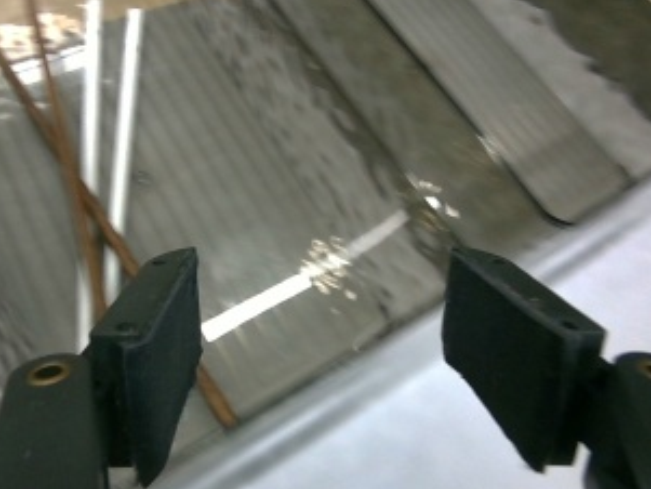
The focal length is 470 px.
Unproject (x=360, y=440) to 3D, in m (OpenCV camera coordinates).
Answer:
(0.015, 0.086, 0.208)

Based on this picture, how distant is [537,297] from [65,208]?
8.31 inches

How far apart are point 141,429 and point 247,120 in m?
0.216

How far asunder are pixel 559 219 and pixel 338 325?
0.472 ft

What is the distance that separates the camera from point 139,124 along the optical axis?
24.3cm

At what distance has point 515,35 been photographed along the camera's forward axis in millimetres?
338

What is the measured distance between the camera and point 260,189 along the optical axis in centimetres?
24.4

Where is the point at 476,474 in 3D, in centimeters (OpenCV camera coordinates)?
(6.7, 10.3, 21.4)

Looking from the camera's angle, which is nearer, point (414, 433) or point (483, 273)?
point (483, 273)

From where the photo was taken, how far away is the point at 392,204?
260 mm

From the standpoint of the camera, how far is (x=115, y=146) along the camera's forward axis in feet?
0.765

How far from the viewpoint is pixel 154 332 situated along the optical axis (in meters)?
0.069

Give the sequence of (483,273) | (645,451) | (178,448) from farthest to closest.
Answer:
(178,448) > (483,273) > (645,451)

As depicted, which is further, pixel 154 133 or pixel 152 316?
pixel 154 133

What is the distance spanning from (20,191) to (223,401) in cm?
14.0

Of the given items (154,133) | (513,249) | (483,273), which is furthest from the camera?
(513,249)

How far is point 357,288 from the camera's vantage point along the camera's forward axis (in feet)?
0.773

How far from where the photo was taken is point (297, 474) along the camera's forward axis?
19.6cm

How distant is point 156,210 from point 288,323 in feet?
0.280

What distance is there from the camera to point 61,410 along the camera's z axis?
55 mm

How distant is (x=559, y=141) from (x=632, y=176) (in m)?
0.051

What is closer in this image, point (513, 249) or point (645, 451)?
point (645, 451)

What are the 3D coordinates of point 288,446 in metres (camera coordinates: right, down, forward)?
(-0.016, 0.087, 0.199)
